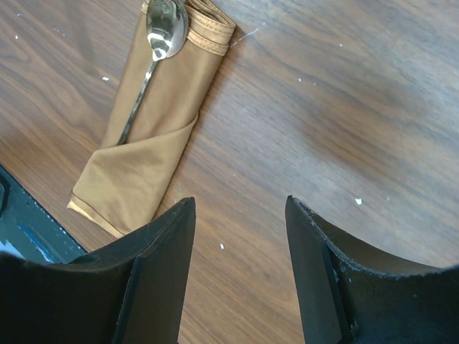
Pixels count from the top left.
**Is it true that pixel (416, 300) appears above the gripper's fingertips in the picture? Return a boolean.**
False.

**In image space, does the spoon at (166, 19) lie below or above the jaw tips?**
The spoon at (166, 19) appears above the jaw tips in the photo.

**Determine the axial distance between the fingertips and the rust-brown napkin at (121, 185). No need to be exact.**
About 11 cm.

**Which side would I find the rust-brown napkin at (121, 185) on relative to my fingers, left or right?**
The answer is left.

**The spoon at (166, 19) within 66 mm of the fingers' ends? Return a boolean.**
False

